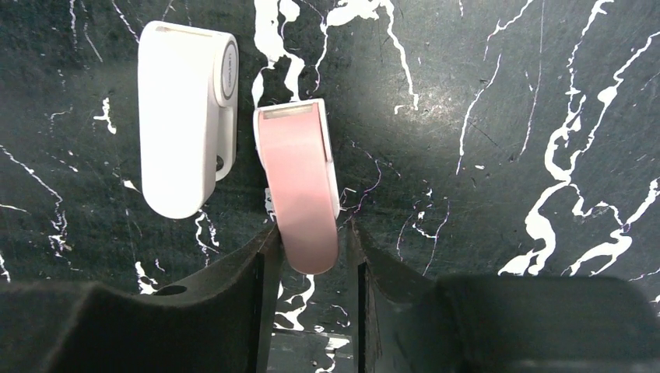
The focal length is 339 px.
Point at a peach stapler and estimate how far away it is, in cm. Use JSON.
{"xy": [301, 186], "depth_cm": 12.3}
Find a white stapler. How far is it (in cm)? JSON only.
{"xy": [183, 117], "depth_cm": 11.0}
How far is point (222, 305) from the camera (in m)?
0.07
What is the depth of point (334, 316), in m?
0.21
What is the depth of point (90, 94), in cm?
14.1
